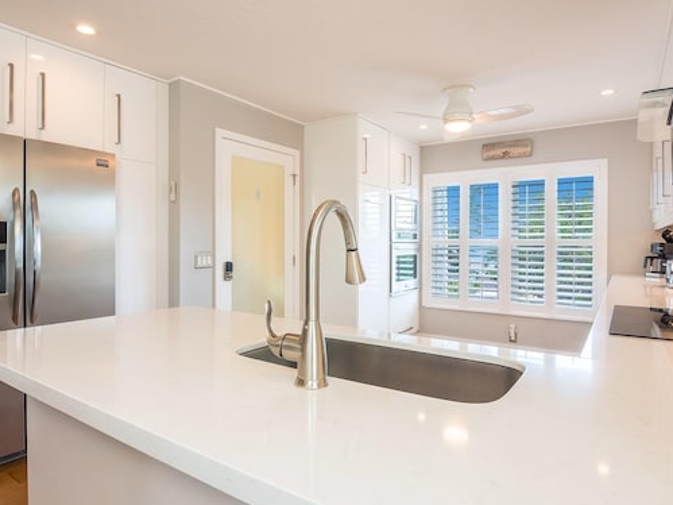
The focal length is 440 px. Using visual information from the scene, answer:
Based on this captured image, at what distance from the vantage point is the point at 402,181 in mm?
4830

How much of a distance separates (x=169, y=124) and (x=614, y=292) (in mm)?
3283

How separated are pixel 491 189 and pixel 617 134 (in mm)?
1231

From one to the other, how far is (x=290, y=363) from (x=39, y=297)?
68.6 inches

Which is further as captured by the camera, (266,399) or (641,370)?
(641,370)

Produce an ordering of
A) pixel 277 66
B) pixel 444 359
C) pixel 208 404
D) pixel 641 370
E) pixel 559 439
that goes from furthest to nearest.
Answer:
pixel 277 66
pixel 444 359
pixel 641 370
pixel 208 404
pixel 559 439

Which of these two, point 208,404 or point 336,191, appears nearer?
point 208,404

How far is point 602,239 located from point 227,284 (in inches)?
141

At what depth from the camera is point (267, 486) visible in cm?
57

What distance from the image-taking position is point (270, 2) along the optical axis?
218 centimetres

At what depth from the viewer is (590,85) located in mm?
3357

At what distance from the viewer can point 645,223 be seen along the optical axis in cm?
415

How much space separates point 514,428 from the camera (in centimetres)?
73

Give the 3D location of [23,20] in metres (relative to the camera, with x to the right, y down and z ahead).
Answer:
(-1.68, -1.24, 2.34)

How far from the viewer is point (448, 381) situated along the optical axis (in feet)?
4.20

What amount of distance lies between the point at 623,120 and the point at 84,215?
183 inches

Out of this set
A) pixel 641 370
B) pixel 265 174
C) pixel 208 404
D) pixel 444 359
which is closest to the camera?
pixel 208 404

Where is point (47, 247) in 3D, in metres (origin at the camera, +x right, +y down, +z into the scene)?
(-1.61, -0.02, 2.41)

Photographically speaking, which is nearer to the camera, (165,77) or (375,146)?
(165,77)

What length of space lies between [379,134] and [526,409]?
12.8 ft

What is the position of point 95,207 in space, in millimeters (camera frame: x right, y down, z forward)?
(-1463, -272, 2629)

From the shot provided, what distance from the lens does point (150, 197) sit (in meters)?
3.11

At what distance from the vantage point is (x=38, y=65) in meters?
2.53
